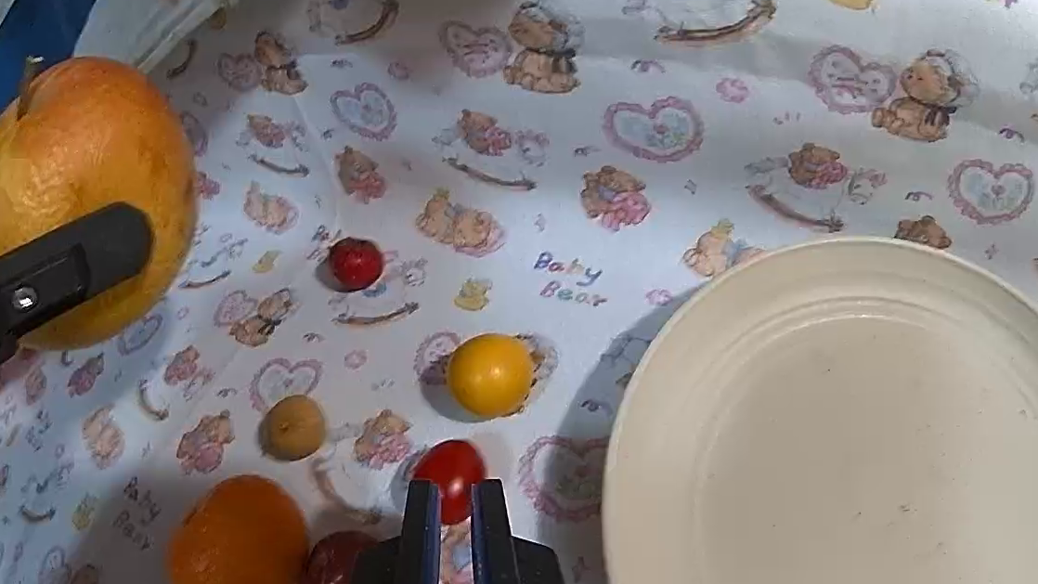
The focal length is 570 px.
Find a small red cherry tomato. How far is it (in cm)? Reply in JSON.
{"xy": [331, 563], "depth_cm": 16.0}
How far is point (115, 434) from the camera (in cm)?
25.3
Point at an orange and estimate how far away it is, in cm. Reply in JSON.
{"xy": [239, 550], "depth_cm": 15.0}
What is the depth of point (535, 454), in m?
0.188
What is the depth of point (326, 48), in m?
0.219
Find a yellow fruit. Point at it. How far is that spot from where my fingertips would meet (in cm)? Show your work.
Where the fingertips would meet: pixel (458, 505), depth ~ 12.9 cm
Yellow fruit: pixel (491, 369), depth ~ 18.7 cm
Ahead = object depth - fingertip depth = 18.7 - 12.9 = 5.8 cm
Right of the fingertips ~ 1.1 cm
Down from the fingertips ~ -3.0 cm
Distance = sqrt(ahead**2 + right**2 + down**2) = sqrt(5.8**2 + 1.1**2 + (-3.0)**2) = 6.6 cm
